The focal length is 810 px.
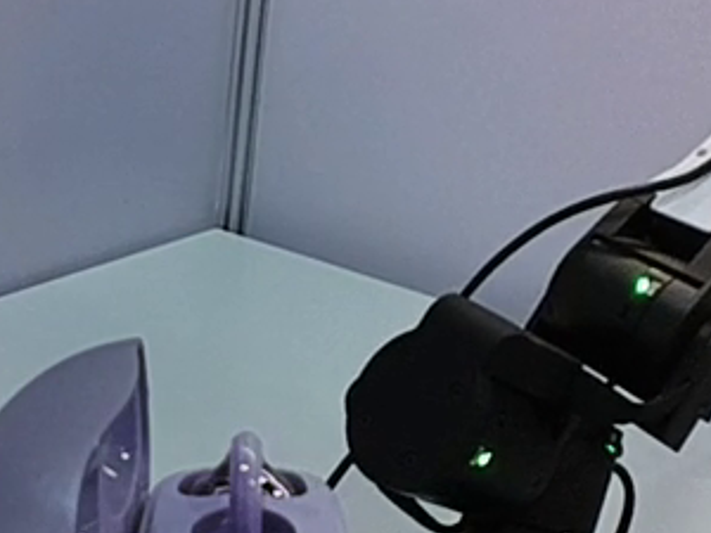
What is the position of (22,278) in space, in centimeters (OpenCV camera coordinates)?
(-34.7, 1.4, 79.2)

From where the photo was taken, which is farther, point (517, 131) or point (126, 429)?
point (517, 131)

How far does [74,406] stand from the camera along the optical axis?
8.5cm

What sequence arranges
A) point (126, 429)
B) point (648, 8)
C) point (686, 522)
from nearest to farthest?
point (126, 429), point (686, 522), point (648, 8)

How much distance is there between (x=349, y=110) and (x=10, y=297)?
0.474m

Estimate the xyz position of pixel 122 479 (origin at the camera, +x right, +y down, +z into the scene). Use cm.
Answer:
(-2.7, 2.5, 8.9)

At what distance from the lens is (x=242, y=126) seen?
3.500 feet

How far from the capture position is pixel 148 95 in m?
0.893

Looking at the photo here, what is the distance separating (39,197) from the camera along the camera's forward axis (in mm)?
782

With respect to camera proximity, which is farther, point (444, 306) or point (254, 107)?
point (254, 107)

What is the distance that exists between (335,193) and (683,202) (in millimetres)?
732

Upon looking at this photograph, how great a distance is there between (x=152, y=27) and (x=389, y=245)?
15.51 inches

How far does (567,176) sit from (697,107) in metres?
0.168

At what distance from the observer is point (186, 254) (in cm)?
94.7

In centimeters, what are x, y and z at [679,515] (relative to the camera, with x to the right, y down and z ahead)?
(25.5, 19.2, 57.6)

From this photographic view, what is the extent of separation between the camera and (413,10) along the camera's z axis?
927 millimetres

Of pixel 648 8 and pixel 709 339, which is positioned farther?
pixel 648 8

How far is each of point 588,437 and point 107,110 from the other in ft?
2.256

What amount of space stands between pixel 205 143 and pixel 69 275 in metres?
0.264

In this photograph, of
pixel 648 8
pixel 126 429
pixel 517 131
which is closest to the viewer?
pixel 126 429

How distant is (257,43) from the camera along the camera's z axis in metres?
1.030

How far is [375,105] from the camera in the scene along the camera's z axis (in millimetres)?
980

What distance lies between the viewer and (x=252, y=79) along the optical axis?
3.432ft
